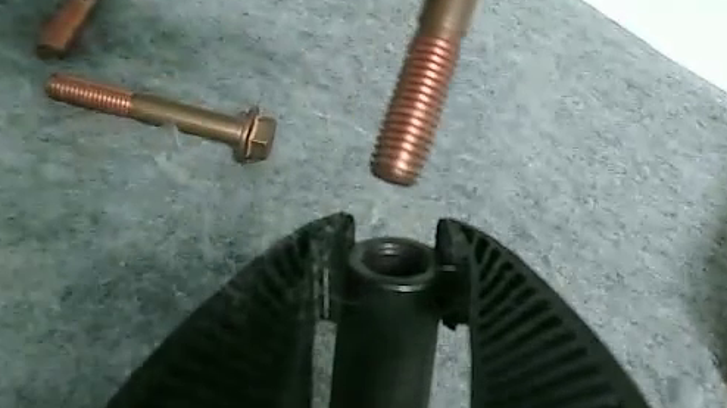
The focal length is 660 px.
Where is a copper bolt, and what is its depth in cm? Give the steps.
Location: (247, 133)
Edge pixels: (64, 102), (272, 139)
Size in pixels = sqrt((272 - 64)^2 + (139 - 102)^2) = 211 px
Actual size ≈ 6.8 cm
Depth = focal length * actual size / size in pixels = 660 * 6.8 / 211 = 21.3 cm
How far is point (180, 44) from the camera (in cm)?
26.4
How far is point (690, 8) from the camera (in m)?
0.411
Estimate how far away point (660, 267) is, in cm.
26.9
